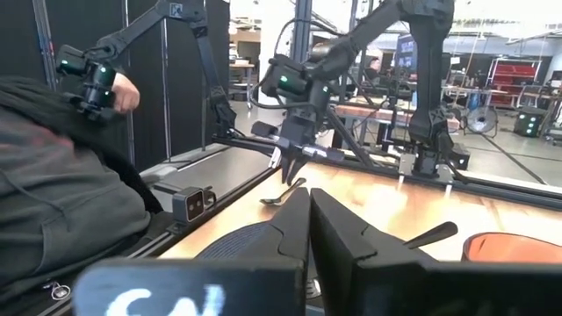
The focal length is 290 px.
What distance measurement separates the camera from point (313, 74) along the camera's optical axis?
509 mm

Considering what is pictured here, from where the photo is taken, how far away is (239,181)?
63.6 centimetres

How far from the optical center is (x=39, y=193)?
0.342 meters

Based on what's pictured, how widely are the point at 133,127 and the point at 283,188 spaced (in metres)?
1.870

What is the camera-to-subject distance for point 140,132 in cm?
219.0

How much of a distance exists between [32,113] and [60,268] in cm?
20.2

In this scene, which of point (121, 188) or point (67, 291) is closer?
point (67, 291)

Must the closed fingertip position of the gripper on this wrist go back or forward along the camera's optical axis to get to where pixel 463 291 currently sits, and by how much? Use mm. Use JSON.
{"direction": "back", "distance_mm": 74}

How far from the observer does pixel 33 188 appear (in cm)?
34.0

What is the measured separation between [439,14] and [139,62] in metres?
2.017

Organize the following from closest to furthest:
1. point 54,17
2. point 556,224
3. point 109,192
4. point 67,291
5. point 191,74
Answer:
point 67,291
point 109,192
point 556,224
point 54,17
point 191,74

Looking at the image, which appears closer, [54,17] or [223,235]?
[223,235]

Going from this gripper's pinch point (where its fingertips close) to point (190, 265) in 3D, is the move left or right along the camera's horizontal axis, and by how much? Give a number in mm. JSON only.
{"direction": "left", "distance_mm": 21}

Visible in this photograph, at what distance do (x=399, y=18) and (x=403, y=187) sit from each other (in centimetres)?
36.6

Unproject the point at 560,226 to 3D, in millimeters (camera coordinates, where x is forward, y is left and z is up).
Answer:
(542, -537, -137)

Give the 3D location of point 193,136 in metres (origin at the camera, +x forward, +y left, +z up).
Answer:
(2.741, 0.818, 0.174)

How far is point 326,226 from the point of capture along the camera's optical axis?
0.081 meters

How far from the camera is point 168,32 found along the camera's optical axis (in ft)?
7.256

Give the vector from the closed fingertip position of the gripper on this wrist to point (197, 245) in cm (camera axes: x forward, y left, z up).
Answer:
(31.1, 13.1, -11.5)

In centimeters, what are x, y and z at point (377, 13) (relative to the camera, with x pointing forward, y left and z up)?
(53.8, -18.6, 26.7)

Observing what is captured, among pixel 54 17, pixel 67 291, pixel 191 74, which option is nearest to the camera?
pixel 67 291

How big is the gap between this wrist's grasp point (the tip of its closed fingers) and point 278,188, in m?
0.523

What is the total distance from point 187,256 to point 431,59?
23.99 inches

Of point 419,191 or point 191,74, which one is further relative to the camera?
point 191,74

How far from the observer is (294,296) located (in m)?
0.036

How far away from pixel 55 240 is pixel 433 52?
0.725m

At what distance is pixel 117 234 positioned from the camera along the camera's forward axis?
39.6 centimetres
